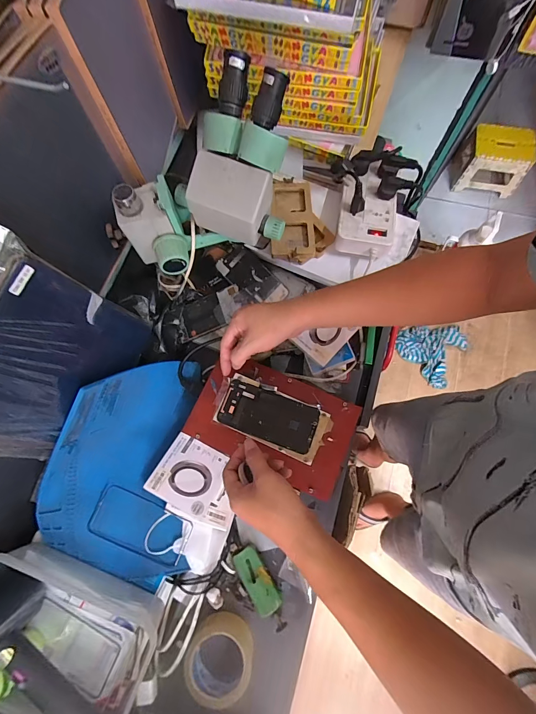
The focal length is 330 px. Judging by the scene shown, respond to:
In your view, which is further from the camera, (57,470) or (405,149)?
(405,149)

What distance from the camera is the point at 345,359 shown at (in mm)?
606

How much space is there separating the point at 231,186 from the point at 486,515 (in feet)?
1.674

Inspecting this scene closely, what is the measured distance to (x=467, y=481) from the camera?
0.398m

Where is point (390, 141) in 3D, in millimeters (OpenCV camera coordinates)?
(420, -742, 1124)

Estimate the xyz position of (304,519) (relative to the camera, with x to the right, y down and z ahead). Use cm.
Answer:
(4.1, 18.2, 36.6)

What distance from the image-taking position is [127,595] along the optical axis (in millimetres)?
473

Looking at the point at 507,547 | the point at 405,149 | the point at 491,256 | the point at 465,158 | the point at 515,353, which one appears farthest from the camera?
the point at 465,158

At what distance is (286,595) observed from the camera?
54.5cm

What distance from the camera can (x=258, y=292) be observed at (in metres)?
0.627

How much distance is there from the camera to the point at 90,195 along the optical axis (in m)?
0.532

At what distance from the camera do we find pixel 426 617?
0.328m

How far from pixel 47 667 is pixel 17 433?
0.293m

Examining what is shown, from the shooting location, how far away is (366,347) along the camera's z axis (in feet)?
1.985

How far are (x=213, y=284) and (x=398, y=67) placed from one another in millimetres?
856

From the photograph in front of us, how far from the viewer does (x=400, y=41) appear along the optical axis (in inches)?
33.40

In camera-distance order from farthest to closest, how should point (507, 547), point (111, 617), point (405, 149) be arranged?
1. point (405, 149)
2. point (111, 617)
3. point (507, 547)

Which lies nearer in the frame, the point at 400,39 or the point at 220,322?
the point at 220,322

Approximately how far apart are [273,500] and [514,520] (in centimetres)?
23.4

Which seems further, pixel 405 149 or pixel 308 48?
pixel 405 149

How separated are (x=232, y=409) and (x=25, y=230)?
0.444m

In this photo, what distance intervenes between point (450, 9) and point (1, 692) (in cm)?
137.7

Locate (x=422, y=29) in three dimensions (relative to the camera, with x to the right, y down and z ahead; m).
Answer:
(0.395, -0.838, 0.834)
